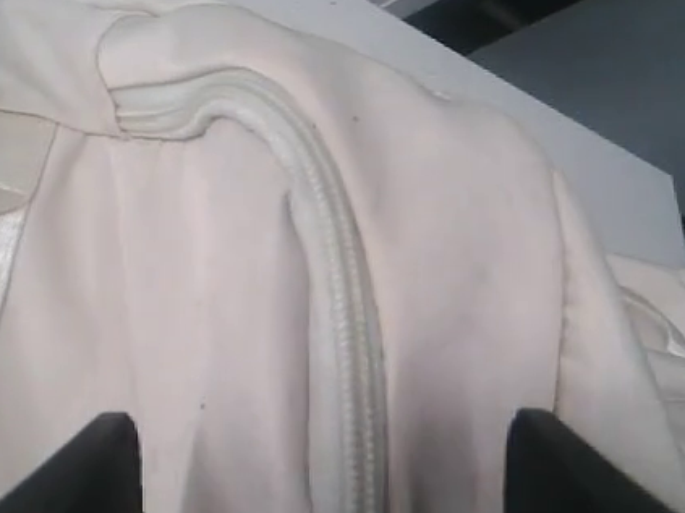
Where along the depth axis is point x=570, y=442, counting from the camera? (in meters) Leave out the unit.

0.102

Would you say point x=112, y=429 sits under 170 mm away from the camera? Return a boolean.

true

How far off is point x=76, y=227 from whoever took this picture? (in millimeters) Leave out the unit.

288

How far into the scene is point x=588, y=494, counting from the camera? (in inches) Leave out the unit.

3.5

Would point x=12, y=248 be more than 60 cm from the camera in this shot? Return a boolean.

false

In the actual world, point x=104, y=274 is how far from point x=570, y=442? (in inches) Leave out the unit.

8.5

